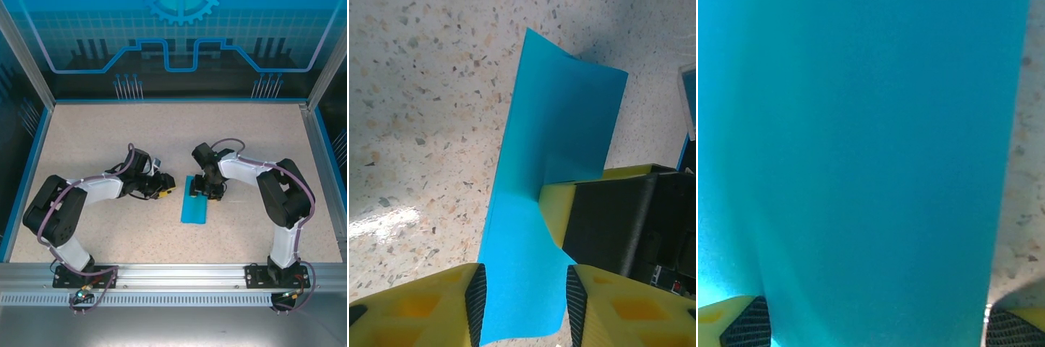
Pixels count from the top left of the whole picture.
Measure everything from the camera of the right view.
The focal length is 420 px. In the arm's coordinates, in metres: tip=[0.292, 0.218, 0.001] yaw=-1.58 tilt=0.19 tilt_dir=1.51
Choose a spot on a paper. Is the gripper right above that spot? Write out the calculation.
Paper: at (804, 113)
Going straight down, the gripper lands at: (887, 316)
Offset right in the image ≈ -0.012 m
Offset up in the image ≈ 0.048 m
Image right, in the arm's axes = (cos(yaw), sin(yaw)) = (cos(-1.58), sin(-1.58)) = (-0.009, -1.000)
Image up, in the arm's axes = (-sin(yaw), cos(yaw)) = (1.000, -0.009)
Move = offset right × image right + offset up × image up = -0.012 × (-0.009, -1.000) + 0.048 × (1.000, -0.009) = (0.048, 0.012) m
New position = tip + move = (0.292, 0.218) + (0.048, 0.012) = (0.340, 0.230) m
Distance to move = √(0.048² + 0.012²) = 0.049 m
Lined up (within 0.02 m)? 0.049 ≥ 0.02, so no
